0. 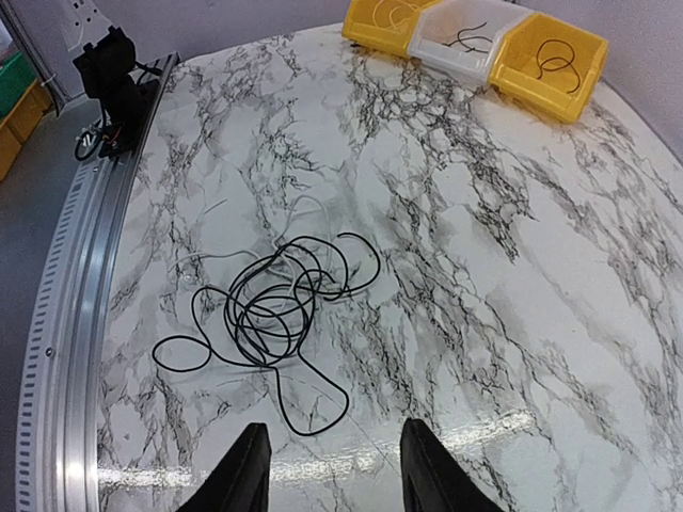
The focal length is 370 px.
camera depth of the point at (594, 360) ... 23.1 centimeters
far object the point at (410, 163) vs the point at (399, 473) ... The point at (410, 163)
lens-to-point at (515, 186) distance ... 33.3 centimeters
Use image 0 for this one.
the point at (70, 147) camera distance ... 51.5 centimeters
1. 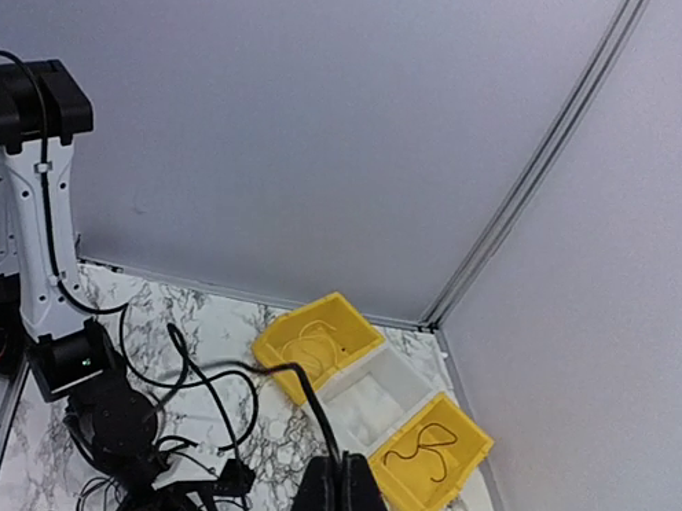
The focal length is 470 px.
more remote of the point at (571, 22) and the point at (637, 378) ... The point at (571, 22)
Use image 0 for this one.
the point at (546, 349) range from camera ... 24.4 centimeters
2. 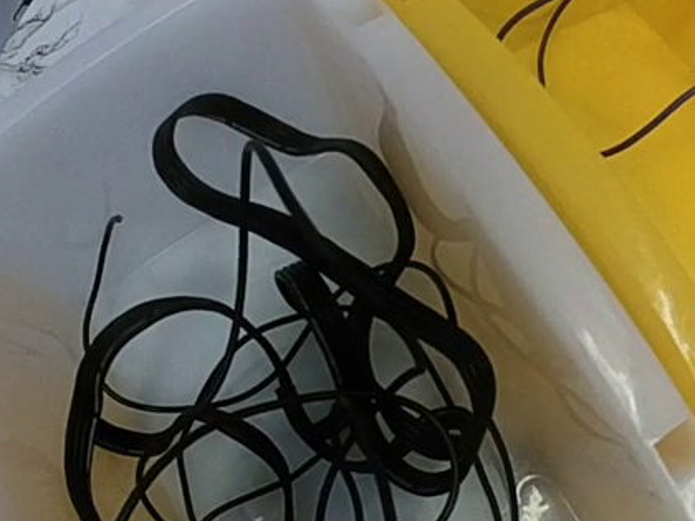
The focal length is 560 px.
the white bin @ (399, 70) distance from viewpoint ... 9.1 centimeters
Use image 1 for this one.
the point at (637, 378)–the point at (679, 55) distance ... 47.3 centimeters
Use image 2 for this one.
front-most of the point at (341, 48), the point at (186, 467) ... The point at (341, 48)
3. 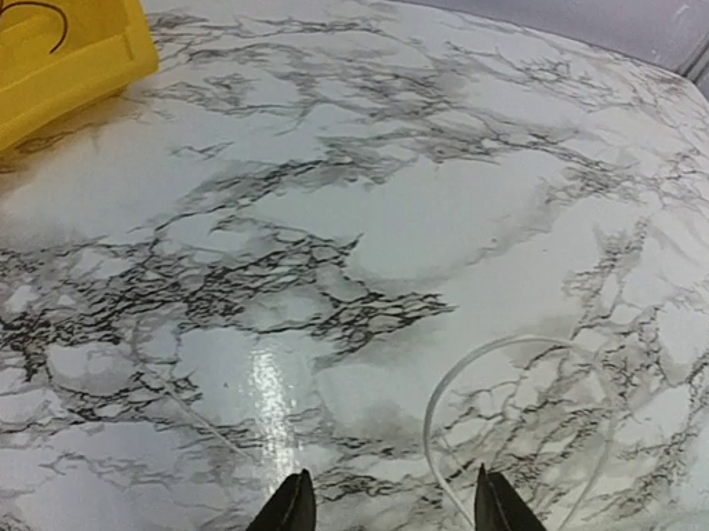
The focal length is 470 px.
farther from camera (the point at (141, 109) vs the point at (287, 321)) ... The point at (141, 109)
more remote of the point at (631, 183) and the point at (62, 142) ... The point at (631, 183)
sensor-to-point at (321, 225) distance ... 23.0 centimeters
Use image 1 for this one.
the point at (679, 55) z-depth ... 53.9 centimeters
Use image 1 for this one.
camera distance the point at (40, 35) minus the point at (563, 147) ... -23.9 centimeters
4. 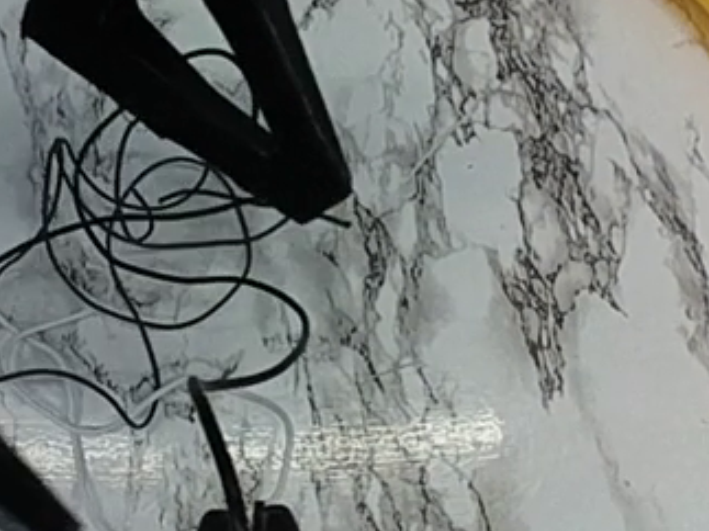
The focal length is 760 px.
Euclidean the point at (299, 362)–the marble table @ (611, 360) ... 14.1 centimeters
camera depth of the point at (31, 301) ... 28.6 centimeters
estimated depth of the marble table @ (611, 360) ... 33.0 centimeters
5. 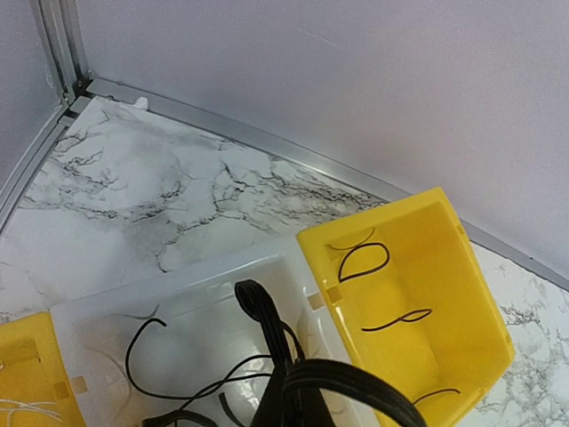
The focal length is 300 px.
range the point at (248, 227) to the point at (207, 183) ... 4.8 centimeters
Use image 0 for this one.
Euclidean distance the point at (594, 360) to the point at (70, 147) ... 77.2 centimeters
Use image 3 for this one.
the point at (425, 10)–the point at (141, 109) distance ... 28.9 centimeters
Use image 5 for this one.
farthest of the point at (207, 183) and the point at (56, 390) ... The point at (207, 183)
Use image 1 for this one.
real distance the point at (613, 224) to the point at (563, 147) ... 19.9 centimeters
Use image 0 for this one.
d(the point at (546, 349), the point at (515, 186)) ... 16.7 centimeters
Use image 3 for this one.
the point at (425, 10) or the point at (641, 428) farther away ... The point at (425, 10)
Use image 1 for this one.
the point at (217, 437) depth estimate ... 59.3 centimeters
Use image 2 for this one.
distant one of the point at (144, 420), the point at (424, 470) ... The point at (144, 420)
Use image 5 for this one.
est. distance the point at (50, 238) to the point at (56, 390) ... 13.2 centimeters
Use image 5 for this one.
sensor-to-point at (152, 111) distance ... 25.1 centimeters
